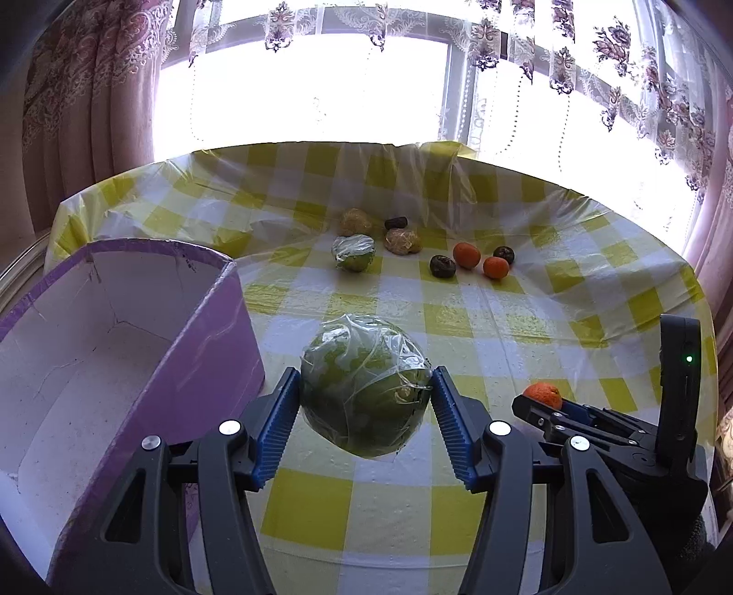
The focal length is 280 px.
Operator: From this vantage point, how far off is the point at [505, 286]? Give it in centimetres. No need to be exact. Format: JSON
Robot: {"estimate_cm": 41}
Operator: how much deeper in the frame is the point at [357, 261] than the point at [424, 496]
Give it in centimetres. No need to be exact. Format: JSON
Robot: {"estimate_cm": 21}
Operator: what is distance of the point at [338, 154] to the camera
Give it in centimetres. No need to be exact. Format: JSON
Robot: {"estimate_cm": 45}
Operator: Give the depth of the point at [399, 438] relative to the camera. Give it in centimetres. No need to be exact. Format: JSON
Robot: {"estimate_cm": 10}
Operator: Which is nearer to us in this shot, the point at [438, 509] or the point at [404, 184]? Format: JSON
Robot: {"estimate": "point at [438, 509]"}
